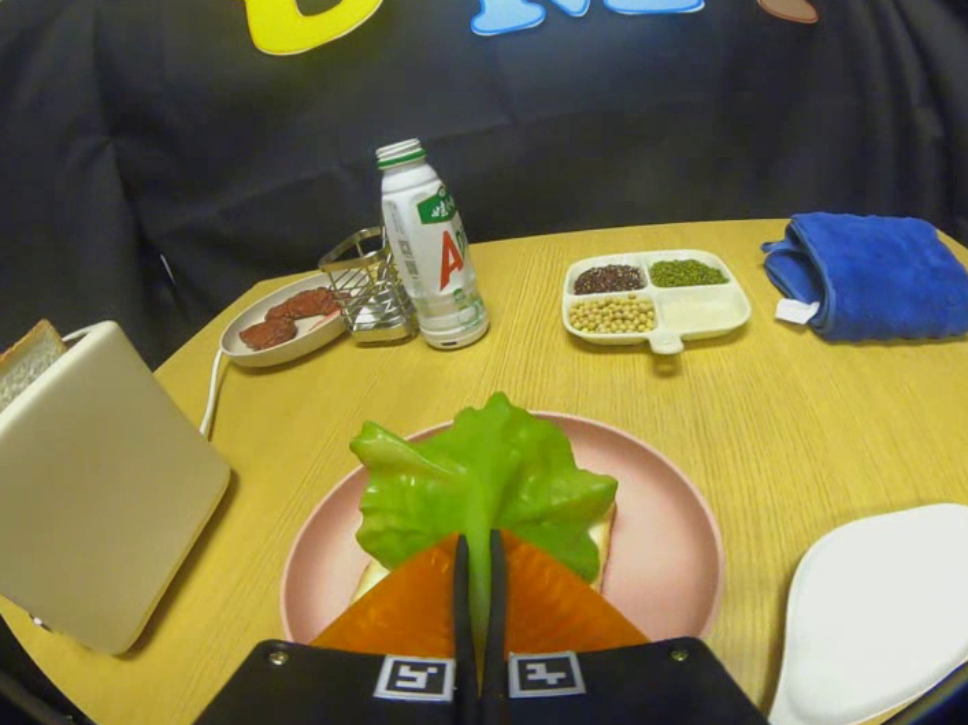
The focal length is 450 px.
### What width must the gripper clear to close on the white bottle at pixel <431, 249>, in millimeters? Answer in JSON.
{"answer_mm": 61}

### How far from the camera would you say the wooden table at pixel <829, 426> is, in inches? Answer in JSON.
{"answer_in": 8.7}

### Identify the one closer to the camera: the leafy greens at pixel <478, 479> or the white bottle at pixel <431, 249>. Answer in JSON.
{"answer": "leafy greens"}

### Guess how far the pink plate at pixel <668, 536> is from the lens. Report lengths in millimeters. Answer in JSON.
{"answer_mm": 185}

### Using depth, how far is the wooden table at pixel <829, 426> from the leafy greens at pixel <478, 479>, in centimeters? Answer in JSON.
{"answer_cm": 23.1}

